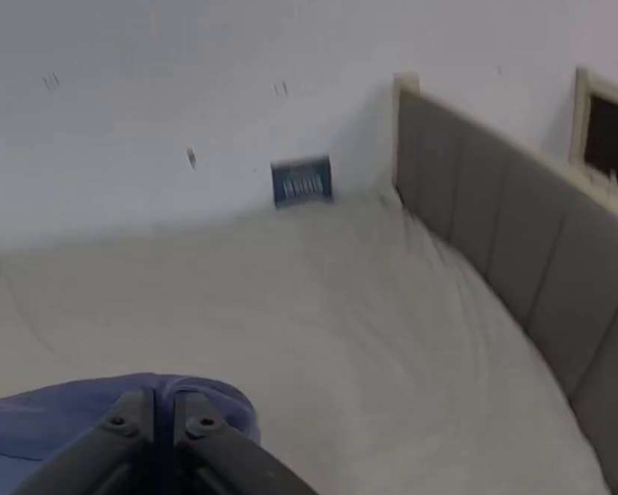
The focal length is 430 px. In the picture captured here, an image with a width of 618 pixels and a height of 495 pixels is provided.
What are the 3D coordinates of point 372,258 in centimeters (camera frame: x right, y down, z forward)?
(14.6, 2.6, 98.5)

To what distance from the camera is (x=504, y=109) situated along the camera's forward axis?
4.409 ft

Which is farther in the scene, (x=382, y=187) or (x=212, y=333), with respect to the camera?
(x=382, y=187)

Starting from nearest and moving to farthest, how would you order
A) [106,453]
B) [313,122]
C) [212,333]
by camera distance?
[106,453] < [212,333] < [313,122]

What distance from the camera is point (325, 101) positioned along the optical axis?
45.65 inches

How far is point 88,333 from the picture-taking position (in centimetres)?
77.6

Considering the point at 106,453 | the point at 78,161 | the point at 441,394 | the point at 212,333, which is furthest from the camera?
the point at 78,161

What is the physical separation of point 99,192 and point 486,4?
1319 mm

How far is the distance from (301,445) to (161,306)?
435mm

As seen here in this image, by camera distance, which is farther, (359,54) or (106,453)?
(359,54)

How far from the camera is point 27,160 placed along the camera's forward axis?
98.3 cm

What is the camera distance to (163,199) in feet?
3.827

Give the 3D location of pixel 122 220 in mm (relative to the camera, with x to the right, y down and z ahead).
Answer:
(-543, -76, 1161)

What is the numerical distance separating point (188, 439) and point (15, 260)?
1.206m

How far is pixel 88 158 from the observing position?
104.0cm

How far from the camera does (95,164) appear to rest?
3.465ft

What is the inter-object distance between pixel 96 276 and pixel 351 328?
618 millimetres

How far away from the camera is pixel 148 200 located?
115.5cm

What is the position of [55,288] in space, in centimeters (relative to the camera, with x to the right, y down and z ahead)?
(-60.3, 11.0, 89.6)

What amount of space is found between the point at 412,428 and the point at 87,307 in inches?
27.71

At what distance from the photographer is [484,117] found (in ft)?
4.385

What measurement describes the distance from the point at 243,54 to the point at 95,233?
0.682 meters

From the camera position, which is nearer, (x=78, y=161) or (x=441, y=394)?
(x=441, y=394)
